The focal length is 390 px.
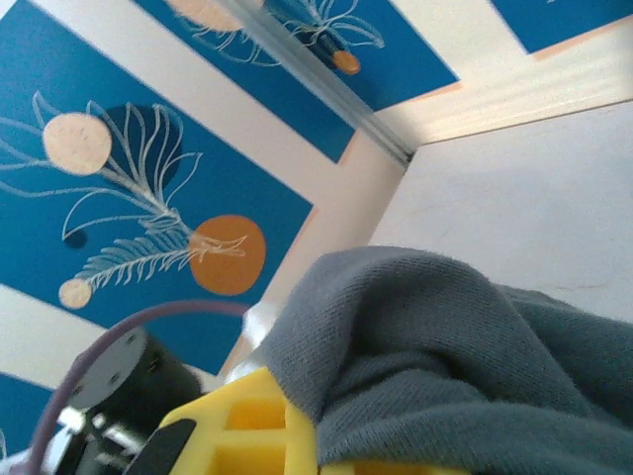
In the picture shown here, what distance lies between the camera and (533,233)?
53.4 centimetres

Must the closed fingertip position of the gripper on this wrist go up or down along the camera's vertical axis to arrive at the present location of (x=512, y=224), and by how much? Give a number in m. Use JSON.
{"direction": "up", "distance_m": 0.053}

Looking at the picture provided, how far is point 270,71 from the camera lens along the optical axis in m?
0.800

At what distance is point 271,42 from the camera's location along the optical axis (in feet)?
2.562

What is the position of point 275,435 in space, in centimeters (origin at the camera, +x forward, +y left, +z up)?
(6.0, 0.6, -3.1)

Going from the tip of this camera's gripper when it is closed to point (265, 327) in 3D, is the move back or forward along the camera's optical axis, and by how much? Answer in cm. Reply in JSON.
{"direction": "forward", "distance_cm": 10.1}

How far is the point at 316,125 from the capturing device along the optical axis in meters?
0.853

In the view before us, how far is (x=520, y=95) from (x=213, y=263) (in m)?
0.615

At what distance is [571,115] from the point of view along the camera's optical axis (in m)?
0.592

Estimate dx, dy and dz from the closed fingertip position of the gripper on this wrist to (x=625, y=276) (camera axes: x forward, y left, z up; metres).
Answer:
(0.323, -0.336, -0.009)

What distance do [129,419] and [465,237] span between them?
1.812ft

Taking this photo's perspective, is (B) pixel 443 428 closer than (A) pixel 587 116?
Yes

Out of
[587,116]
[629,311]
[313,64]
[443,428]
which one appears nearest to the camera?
[443,428]

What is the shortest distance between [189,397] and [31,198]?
566 mm

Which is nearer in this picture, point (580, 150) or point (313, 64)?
point (580, 150)

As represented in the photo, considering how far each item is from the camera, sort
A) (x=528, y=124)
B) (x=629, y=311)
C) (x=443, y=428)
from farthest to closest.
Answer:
(x=528, y=124), (x=629, y=311), (x=443, y=428)

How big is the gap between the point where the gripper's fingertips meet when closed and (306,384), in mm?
27

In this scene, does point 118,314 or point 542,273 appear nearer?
point 542,273

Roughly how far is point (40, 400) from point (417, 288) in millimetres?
785

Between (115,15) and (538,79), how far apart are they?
2.304ft

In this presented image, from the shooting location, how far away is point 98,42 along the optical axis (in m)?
0.657

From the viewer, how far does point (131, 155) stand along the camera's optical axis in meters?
0.688

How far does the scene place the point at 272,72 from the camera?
0.803 m

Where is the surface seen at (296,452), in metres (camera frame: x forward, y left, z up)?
(0.056, 0.003, -0.031)

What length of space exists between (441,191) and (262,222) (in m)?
0.361

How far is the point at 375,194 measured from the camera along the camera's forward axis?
929 millimetres

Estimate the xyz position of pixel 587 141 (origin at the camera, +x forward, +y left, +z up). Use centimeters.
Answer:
(54.6, -38.7, 13.7)
